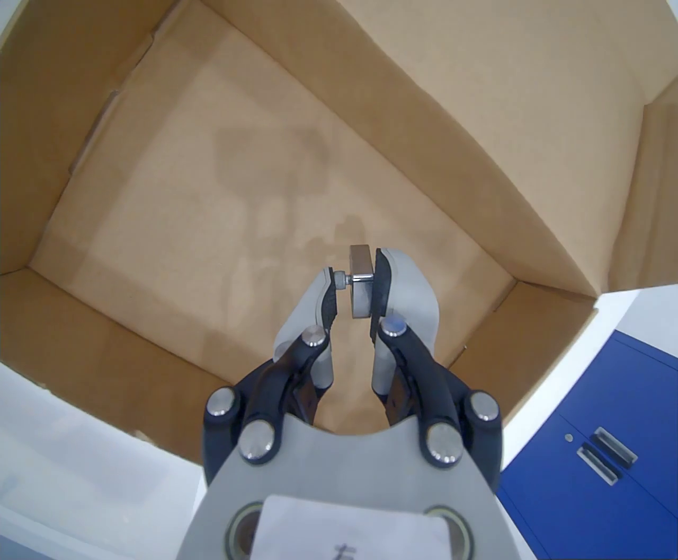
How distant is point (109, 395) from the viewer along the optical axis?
0.12 meters

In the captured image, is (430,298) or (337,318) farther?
(337,318)

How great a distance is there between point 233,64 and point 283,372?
0.568 feet

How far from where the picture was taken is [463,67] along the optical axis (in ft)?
0.37

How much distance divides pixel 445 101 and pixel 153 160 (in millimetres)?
166

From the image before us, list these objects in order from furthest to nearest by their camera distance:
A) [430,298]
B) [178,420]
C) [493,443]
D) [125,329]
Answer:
1. [125,329]
2. [178,420]
3. [430,298]
4. [493,443]

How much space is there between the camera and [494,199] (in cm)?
14.5

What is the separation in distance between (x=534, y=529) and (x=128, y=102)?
1.18m

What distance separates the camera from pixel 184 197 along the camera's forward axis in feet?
0.51

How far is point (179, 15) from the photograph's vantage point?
0.13 metres

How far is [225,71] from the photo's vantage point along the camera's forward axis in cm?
14.2

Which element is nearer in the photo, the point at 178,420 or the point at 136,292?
the point at 178,420

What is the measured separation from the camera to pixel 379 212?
0.594 ft

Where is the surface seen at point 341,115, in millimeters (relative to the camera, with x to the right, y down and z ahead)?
(-3, -98, 160)

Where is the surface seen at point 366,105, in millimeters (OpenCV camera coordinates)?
(11, -92, 140)

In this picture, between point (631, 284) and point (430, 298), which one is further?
point (631, 284)

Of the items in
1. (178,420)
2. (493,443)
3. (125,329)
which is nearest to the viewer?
(493,443)

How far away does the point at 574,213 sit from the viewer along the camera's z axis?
5.52 inches

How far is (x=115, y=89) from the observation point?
130 mm

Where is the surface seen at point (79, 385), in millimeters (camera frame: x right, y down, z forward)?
(-138, 60, 117)

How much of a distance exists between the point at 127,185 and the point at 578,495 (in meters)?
1.09

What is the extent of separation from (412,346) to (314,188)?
12.4 centimetres

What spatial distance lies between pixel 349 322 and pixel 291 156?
0.12 meters
